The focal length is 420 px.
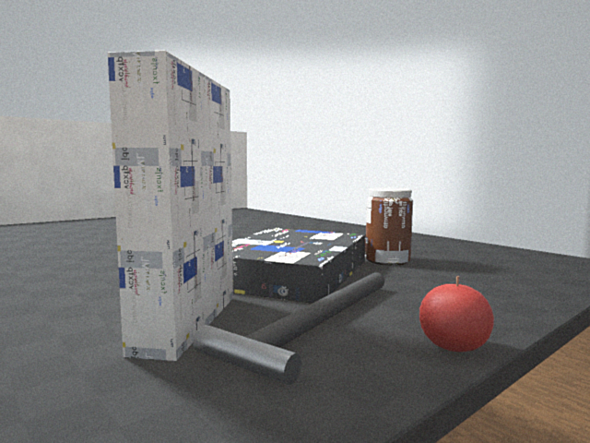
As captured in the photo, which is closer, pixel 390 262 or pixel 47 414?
pixel 47 414

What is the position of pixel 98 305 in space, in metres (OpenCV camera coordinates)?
(-0.261, 0.112, 0.553)

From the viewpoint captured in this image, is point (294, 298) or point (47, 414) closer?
point (47, 414)

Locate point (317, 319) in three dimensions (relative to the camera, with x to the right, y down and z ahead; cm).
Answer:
(2.5, 11.1, 47.0)

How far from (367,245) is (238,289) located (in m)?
0.30

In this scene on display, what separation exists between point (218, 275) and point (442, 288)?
0.862 ft

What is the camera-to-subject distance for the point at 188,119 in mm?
413

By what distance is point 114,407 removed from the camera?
322 mm

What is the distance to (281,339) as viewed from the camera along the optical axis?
41.5 cm

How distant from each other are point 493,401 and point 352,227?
1.07m

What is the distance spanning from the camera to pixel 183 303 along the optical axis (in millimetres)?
412

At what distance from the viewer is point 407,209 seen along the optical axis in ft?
2.53

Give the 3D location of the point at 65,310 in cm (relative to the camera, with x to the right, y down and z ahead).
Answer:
(-29.4, 11.4, 53.5)

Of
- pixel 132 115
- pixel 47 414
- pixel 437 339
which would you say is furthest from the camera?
pixel 437 339

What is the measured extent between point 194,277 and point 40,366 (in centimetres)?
16.0

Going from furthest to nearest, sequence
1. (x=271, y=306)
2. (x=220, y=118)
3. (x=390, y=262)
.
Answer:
(x=390, y=262), (x=271, y=306), (x=220, y=118)

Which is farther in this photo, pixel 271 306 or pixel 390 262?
pixel 390 262

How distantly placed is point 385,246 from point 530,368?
36.2 cm

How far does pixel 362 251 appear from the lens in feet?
2.61

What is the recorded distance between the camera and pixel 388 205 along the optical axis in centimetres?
76.6

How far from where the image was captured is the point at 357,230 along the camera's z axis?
121.1cm

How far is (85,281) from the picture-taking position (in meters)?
0.67

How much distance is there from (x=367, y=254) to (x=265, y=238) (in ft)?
0.67
